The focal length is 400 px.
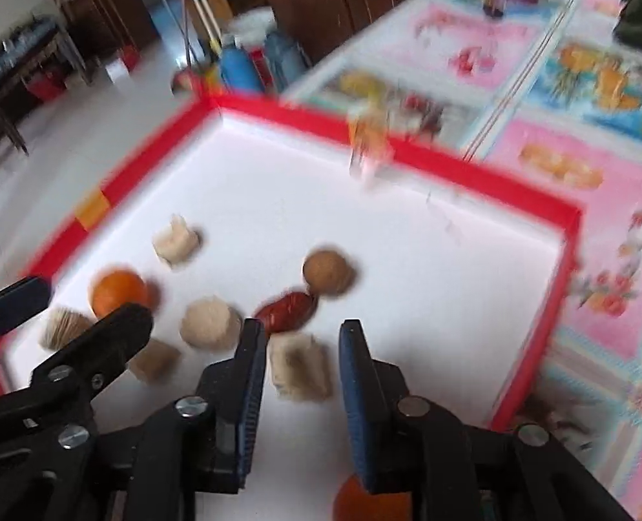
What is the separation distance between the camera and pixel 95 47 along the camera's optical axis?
314.2cm

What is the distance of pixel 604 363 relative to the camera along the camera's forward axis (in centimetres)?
13.9

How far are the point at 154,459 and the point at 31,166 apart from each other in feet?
9.98

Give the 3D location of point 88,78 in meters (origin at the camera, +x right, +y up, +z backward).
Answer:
(-2.099, 1.617, -2.873)

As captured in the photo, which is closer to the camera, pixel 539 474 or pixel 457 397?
pixel 539 474

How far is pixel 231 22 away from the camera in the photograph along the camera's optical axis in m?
1.73

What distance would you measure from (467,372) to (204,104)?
252 millimetres

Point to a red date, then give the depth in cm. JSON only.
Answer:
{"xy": [287, 311], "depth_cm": 17.2}

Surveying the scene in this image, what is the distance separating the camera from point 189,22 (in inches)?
72.49

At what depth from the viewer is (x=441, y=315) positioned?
17.1cm

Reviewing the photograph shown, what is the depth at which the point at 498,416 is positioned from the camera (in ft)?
0.43

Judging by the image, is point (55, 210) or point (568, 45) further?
point (55, 210)

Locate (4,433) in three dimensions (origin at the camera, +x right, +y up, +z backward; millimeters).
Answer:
(-79, -47, -70)

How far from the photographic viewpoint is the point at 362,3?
1.24m

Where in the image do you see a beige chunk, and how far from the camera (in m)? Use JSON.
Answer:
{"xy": [303, 366], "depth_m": 0.155}

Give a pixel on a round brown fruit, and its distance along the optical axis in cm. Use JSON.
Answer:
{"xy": [329, 272], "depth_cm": 17.3}

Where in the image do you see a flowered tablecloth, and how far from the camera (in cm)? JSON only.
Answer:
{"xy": [630, 153], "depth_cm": 19.1}

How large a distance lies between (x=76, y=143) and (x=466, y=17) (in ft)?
8.57

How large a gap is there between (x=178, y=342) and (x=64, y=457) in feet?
0.43

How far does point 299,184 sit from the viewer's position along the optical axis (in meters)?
0.23

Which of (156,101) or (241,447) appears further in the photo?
(156,101)
